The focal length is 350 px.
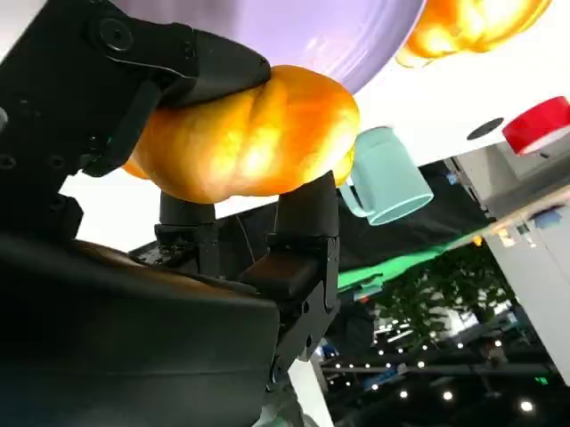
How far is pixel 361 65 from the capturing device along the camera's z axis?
0.24m

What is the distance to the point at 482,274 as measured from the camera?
150.59 inches

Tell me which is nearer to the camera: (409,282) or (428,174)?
(428,174)

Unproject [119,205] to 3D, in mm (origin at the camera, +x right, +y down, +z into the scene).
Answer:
(-163, -11, 343)

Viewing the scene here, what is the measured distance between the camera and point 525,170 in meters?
1.80

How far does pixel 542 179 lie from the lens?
1.75 metres

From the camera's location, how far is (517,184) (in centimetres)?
185.1

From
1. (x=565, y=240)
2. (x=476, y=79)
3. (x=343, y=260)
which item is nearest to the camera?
(x=476, y=79)

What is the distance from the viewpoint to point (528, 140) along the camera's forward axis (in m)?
0.53

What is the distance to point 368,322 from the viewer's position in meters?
3.31

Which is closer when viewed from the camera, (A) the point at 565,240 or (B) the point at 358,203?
(B) the point at 358,203

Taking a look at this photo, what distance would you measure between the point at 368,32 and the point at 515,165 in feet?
6.54

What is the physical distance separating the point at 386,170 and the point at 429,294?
418.5 centimetres

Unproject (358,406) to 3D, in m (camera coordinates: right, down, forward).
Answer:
(0.853, 2.209, 4.033)

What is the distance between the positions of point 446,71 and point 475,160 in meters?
1.92

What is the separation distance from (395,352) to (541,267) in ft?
8.55

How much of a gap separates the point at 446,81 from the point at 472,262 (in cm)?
406.1

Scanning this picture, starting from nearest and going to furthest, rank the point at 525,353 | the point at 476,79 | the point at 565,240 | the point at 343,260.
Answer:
the point at 476,79 < the point at 343,260 < the point at 565,240 < the point at 525,353

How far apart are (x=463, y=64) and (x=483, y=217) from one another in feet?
2.70

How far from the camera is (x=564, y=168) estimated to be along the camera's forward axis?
1.66 metres

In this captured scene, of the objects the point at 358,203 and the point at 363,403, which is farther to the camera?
the point at 363,403

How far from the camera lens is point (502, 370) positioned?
402.1cm

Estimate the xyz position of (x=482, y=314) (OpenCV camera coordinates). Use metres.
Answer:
(2.225, 1.106, 3.909)
